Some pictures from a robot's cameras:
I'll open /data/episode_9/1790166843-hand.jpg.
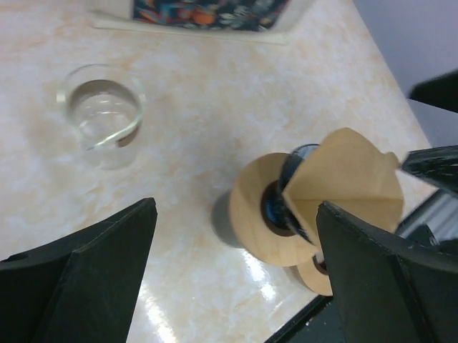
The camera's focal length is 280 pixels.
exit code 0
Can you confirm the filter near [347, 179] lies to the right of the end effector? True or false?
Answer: true
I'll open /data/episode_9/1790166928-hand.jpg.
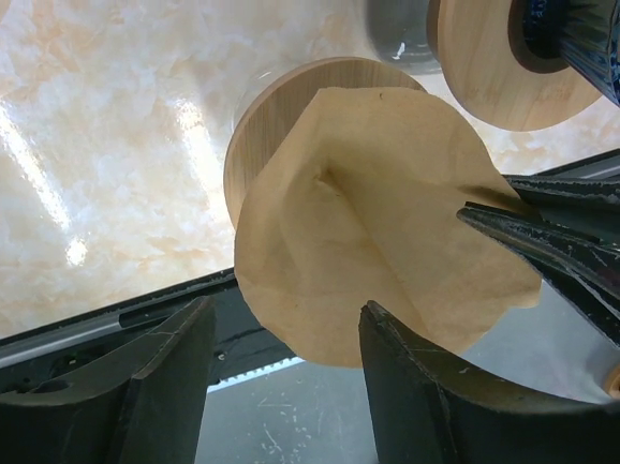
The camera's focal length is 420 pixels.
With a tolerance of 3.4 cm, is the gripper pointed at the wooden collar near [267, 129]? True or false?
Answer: true
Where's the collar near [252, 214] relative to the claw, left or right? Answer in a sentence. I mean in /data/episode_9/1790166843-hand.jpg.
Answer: In the photo, the collar near [252, 214] is found to the right of the gripper.
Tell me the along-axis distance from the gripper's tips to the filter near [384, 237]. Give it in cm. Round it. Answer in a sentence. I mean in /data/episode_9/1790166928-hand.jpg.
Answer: The axial distance from the jaws to the filter near [384, 237] is 5 cm.
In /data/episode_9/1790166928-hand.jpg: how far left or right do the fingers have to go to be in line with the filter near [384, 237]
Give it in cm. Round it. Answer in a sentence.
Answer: With respect to the gripper tips, the lateral displacement of the filter near [384, 237] is 5 cm right.
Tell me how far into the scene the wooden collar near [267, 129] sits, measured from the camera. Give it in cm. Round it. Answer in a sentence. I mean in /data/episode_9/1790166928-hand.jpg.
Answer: The picture puts the wooden collar near [267, 129] at a depth of 19 cm.
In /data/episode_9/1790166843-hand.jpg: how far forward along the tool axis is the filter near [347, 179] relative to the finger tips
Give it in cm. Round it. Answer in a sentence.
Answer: The fingertips would draw even with the filter near [347, 179] after a forward move of 7 cm.
